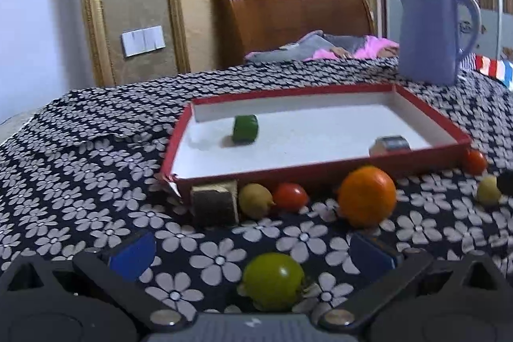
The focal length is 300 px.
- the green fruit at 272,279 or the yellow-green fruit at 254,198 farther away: the yellow-green fruit
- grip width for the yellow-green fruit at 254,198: 2.8 centimeters
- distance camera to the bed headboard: 133.1 centimeters
